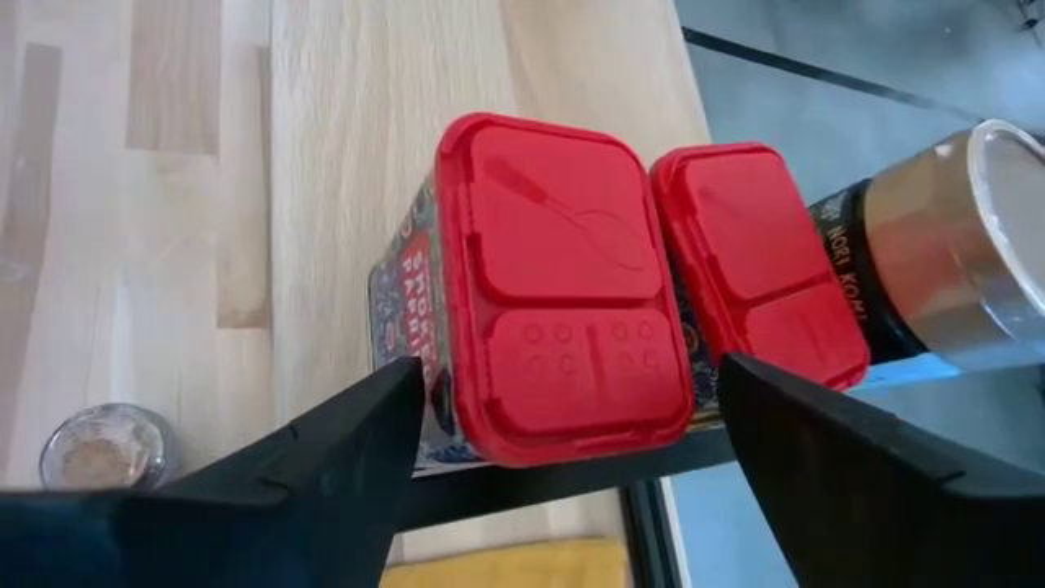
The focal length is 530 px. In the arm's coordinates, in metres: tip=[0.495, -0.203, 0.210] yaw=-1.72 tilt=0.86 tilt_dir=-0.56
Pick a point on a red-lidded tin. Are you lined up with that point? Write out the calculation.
Red-lidded tin: pixel (555, 311)
Where the gripper would land, going straight down: (572, 380)
Offset right in the image ≈ -0.012 m
Offset up in the image ≈ 0.007 m
Image right, in the arm's axes = (cos(yaw), sin(yaw)) = (cos(-1.72), sin(-1.72)) = (-0.149, -0.989)
Image up, in the arm's axes = (-sin(yaw), cos(yaw)) = (0.989, -0.149)
Move = offset right × image right + offset up × image up = -0.012 × (-0.149, -0.989) + 0.007 × (0.989, -0.149) = (0.009, 0.011) m
New position = tip + move = (0.495, -0.203) + (0.009, 0.011) = (0.504, -0.192) m
Distance to move = √(0.009² + 0.011²) = 0.014 m
Lined up (within 0.02 m)? 0.014 < 0.02, so yes
